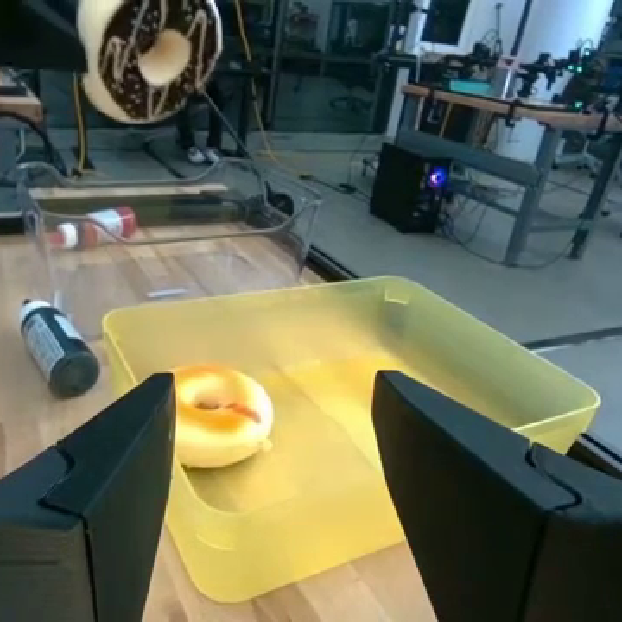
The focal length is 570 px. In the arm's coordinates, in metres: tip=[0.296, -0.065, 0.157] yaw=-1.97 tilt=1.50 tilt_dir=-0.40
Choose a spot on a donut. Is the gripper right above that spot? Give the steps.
Donut: pixel (223, 403)
Going straight down, the gripper lands: below the image
Error right in the image ≈ -0.012 m
Error up in the image ≈ 0.208 m
Image right, in the arm's axes = (cos(yaw), sin(yaw)) = (cos(-1.97), sin(-1.97)) = (-0.389, -0.921)
Image up, in the arm's axes = (-sin(yaw), cos(yaw)) = (0.921, -0.389)
Move = error right × image right + error up × image up = -0.012 × (-0.389, -0.921) + 0.208 × (0.921, -0.389) = (0.196, -0.070) m
Goal = tip + move = (0.296, -0.065) + (0.196, -0.070) = (0.492, -0.135) m
Distance to move = √(0.196² + (-0.070)²) = 0.208 m
Lined up (within 0.02 m)? 0.208 ≥ 0.02, so no
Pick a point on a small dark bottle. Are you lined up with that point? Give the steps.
Small dark bottle: pixel (57, 348)
Going straight down, the gripper lands: below the image
Error right in the image ≈ -0.125 m
Error up in the image ≈ 0.243 m
Image right, in the arm's axes = (cos(yaw), sin(yaw)) = (cos(-1.97), sin(-1.97)) = (-0.389, -0.921)
Image up, in the arm's axes = (-sin(yaw), cos(yaw)) = (0.921, -0.389)
Move = error right × image right + error up × image up = -0.125 × (-0.389, -0.921) + 0.243 × (0.921, -0.389) = (0.272, 0.021) m
Goal = tip + move = (0.296, -0.065) + (0.272, 0.021) = (0.568, -0.044) m
Distance to move = √(0.272² + 0.021²) = 0.273 m
Lined up (within 0.02 m)? 0.273 ≥ 0.02, so no
